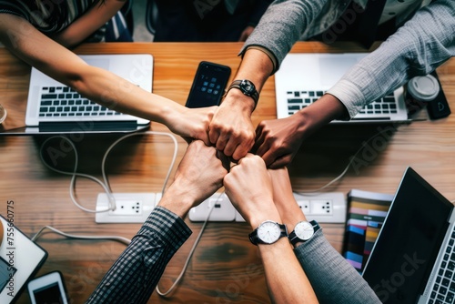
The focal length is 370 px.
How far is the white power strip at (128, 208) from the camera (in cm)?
106.9
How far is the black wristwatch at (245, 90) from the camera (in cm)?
103.8
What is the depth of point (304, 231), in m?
0.92
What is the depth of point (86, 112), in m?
1.09
